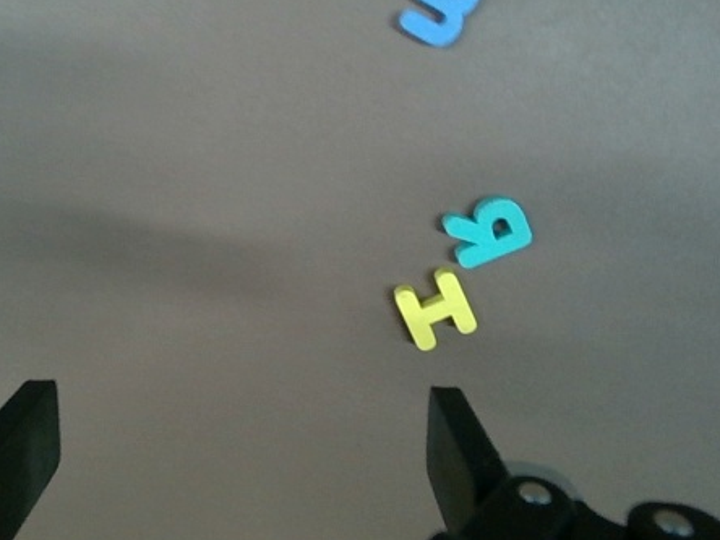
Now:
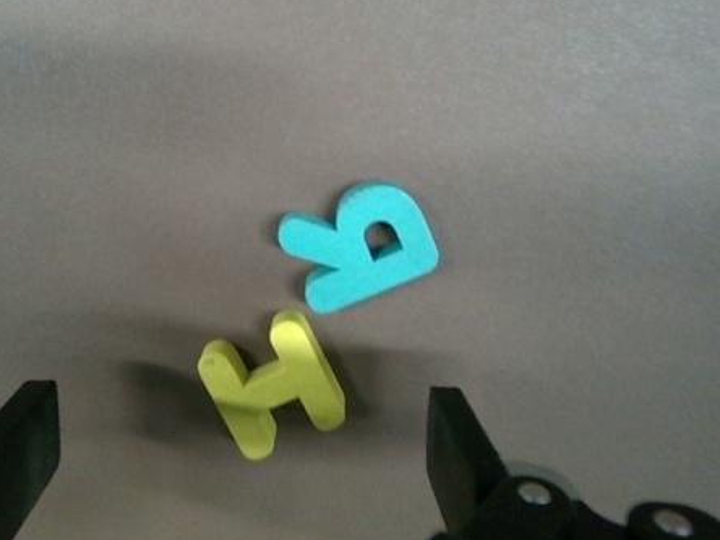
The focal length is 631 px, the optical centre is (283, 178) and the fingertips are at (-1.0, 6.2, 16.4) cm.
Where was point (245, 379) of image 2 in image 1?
[421, 305]
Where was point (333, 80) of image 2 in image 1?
[476, 141]
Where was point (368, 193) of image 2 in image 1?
[495, 203]
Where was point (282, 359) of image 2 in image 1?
[443, 293]
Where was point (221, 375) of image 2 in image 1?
[408, 302]
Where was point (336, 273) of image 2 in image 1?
[475, 246]
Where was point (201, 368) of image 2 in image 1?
[397, 298]
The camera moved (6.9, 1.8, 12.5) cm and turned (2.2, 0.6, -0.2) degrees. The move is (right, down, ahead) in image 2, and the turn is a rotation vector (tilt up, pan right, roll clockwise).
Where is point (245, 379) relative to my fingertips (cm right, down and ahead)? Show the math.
In image 1: (421, 305)
Lens distortion: small
With the camera's turn undone = (421, 305) rotated by (-2.2, -0.6, 0.2) degrees = (415, 331)
Shift in x = 415 - 245 = 170 px
Pixels from centre = 415 - 283 = 132 px
Depth = (focal length · move right - pixels from centre · move ahead) / shift = (631 · 6.9 - 132 · 12.5) / 170 = (4353.9 - 1650) / 170 = 2703.9 / 170 = 15.9 cm
Right of the camera = (x - centre x) · depth / focal length = (245 - 283) · 15.9 / 631 = -1.0 cm
Down from the camera = (y - centre y) · depth / focal length = (379 - 178) · 15.9 / 631 = 5.1 cm
From the fingertips = (right, down, depth) - fingertips = (-1.0, 5.1, 15.9) - (-1.0, 6.2, 16.4) = (0.0, -1.1, -0.5) cm
Would closing now pinch that exact spot? maybe
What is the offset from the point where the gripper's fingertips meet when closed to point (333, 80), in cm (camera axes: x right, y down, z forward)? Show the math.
In image 1: (476, 141)
Lens distortion: small
With the camera's turn undone = (476, 141) rotated by (-2.2, -0.6, 0.2) degrees = (469, 166)
Shift in x = 469 - 333 = 136 px
Pixels from centre = 469 - 283 = 186 px
Depth = (focal length · move right - pixels from centre · move ahead) / shift = (631 · 6.9 - 186 · 12.5) / 136 = (4353.9 - 2325) / 136 = 2028.9 / 136 = 14.9 cm
Right of the camera = (x - centre x) · depth / focal length = (333 - 283) · 14.9 / 631 = 1.2 cm
Down from the camera = (y - centre y) · depth / focal length = (80 - 178) · 14.9 / 631 = -2.3 cm
From the fingertips = (right, down, depth) - fingertips = (1.2, -2.3, 14.9) - (-1.0, 6.2, 16.4) = (2.2, -8.5, -1.5) cm
Would closing now pinch that exact spot? no
